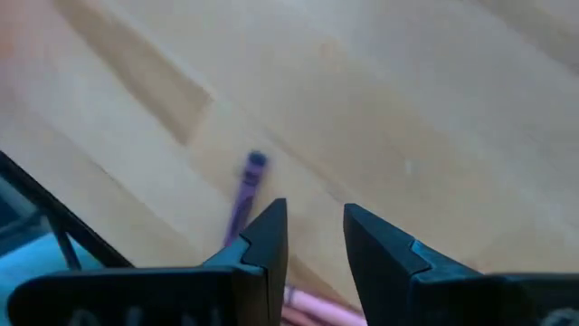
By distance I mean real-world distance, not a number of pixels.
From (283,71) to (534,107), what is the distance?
0.289 feet

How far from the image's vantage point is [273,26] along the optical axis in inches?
4.46

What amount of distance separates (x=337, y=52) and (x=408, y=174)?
0.05 m

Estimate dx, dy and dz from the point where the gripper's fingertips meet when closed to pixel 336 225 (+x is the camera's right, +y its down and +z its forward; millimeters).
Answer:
(9, 10, 26)

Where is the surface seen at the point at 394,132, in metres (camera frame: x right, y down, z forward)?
(0.038, -0.012, 0.112)

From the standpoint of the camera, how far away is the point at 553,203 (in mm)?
103

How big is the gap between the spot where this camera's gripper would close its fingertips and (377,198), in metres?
0.03

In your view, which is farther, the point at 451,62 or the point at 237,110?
the point at 237,110

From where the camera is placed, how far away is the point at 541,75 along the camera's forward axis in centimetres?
9.2

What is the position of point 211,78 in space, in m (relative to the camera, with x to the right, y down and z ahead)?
(-0.037, -0.038, 0.130)

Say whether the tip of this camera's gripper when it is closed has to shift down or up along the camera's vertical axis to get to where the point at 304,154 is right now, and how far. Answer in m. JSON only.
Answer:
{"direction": "up", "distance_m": 0.022}

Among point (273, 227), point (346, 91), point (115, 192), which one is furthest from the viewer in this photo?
point (115, 192)

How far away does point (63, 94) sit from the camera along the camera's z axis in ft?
0.53

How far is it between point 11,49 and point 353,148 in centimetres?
19.6

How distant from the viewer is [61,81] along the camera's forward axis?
159 mm

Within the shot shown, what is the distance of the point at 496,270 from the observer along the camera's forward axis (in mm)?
118

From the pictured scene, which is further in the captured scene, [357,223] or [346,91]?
[346,91]

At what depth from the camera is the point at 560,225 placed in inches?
4.13

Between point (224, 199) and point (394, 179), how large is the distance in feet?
0.27

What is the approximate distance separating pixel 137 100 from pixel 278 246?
117 millimetres

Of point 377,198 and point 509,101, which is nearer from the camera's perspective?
point 509,101

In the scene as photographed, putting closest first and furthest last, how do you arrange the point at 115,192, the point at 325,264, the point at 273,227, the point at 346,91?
the point at 273,227, the point at 346,91, the point at 325,264, the point at 115,192

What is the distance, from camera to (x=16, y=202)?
200 millimetres

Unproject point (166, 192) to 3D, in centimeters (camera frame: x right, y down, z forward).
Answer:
(-7.1, 1.6, 16.2)

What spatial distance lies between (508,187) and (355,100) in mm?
64

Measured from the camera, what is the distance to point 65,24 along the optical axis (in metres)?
0.14

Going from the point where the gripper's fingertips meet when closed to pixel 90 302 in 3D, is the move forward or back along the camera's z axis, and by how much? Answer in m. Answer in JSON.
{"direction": "back", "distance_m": 0.073}
